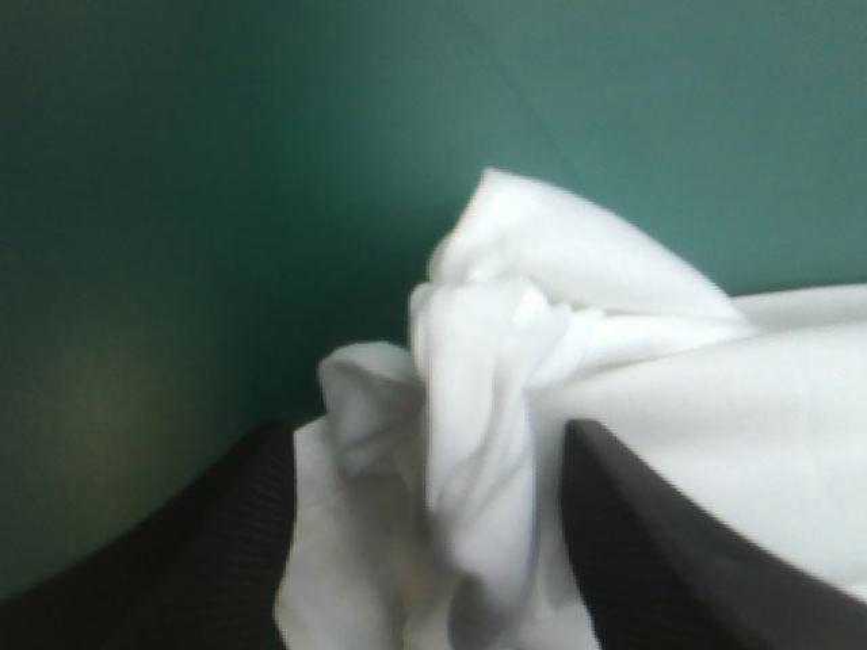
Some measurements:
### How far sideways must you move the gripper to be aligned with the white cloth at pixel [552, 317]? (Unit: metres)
Right: 0.020 m

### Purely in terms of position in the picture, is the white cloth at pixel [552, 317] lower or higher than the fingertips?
Higher

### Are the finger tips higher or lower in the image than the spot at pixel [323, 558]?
Higher

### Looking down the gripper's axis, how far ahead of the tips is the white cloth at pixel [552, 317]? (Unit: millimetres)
6 mm

